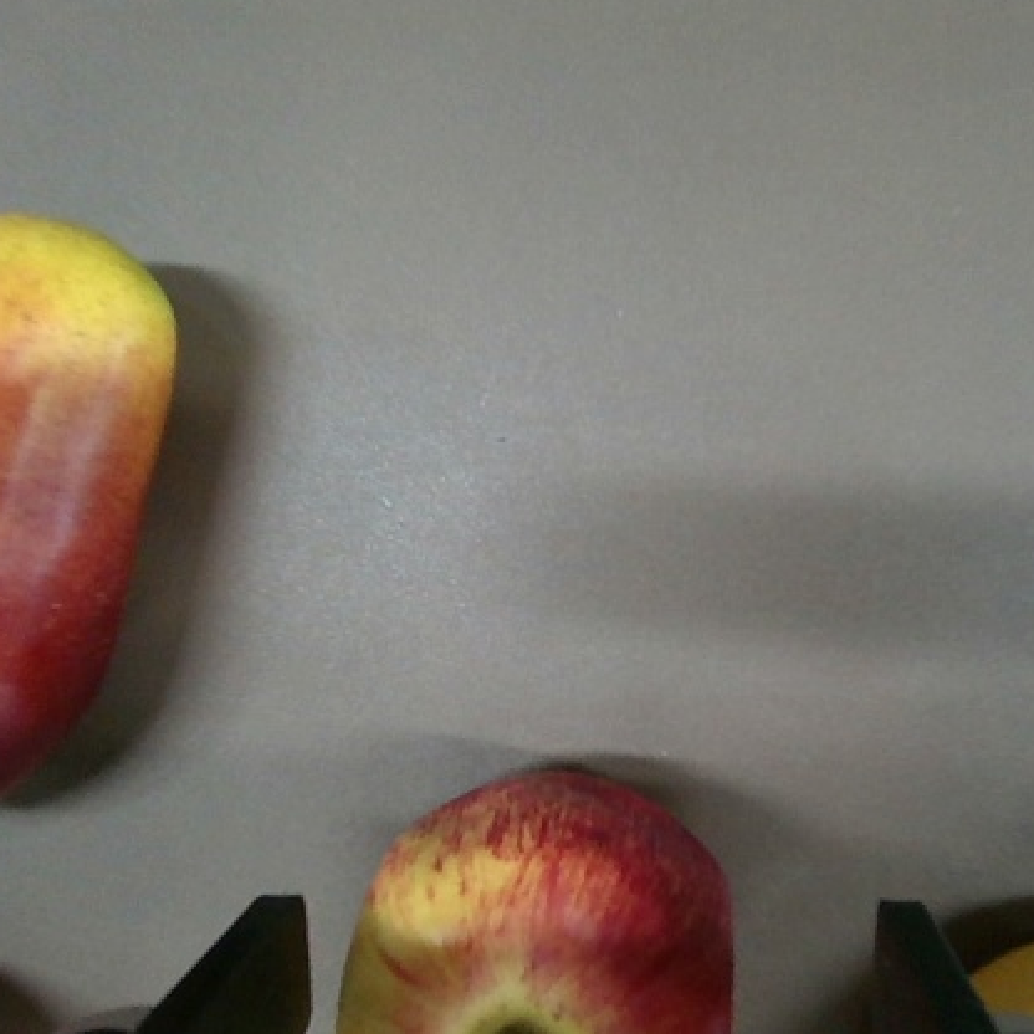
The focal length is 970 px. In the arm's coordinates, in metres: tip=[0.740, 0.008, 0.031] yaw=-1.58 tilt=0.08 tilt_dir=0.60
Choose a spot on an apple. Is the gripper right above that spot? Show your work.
Apple: at (535, 1012)
Where the gripper would land: (591, 953)
Offset right in the picture ≈ -0.005 m
Offset up in the picture ≈ 0.001 m
Picture right, in the arm's axes = (cos(yaw), sin(yaw)) = (cos(-1.58), sin(-1.58)) = (-0.009, -1.000)
Picture up, in the arm's axes = (-sin(yaw), cos(yaw)) = (1.000, -0.009)
Move = offset right × picture right + offset up × picture up = -0.005 × (-0.009, -1.000) + 0.001 × (1.000, -0.009) = (0.001, 0.005) m
Target = tip + move = (0.740, 0.008) + (0.001, 0.005) = (0.741, 0.013) m
Distance to move = √(0.001² + 0.005²) = 0.005 m
Lined up (within 0.02 m)? 0.005 < 0.02, so yes
